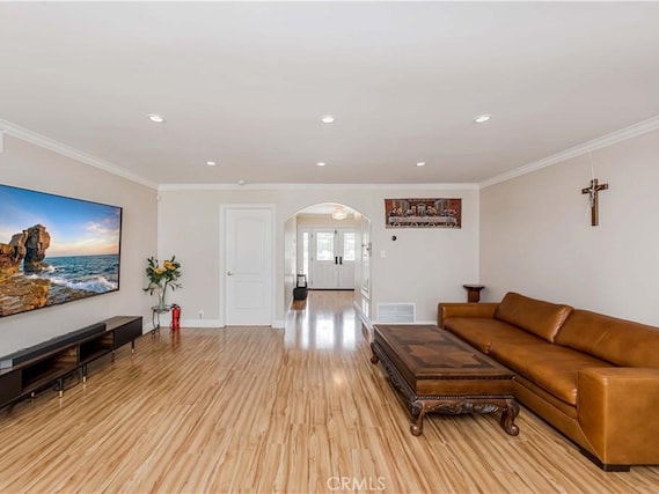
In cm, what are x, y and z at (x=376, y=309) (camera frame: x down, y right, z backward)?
(111, 84, -553)

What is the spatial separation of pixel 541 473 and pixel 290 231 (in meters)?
5.64

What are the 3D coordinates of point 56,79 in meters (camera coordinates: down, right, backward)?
(-1.09, -1.78, -1.99)

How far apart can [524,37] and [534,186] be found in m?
3.15

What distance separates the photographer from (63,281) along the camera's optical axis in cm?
324

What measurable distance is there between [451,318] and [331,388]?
199 cm

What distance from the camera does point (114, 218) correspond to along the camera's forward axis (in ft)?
13.3

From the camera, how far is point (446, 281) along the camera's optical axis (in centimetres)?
559

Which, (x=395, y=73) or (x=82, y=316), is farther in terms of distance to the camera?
(x=82, y=316)

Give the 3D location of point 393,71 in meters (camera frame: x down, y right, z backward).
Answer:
(-1.09, 0.39, -1.93)

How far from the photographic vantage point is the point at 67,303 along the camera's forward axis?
11.1ft

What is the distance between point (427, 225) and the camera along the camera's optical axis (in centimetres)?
557

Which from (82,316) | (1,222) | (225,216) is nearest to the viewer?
(1,222)

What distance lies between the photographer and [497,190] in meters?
5.07

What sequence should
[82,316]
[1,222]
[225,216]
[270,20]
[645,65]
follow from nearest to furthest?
[270,20] → [645,65] → [1,222] → [82,316] → [225,216]

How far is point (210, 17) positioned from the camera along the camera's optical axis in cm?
146

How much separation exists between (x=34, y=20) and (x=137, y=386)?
306cm

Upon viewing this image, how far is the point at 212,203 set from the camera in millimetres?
5461

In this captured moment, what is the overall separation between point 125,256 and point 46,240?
144 cm

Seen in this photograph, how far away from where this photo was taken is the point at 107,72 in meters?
1.92

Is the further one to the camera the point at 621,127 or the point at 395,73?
the point at 621,127

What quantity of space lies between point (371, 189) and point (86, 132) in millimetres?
4020

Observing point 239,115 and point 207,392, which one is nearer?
point 239,115
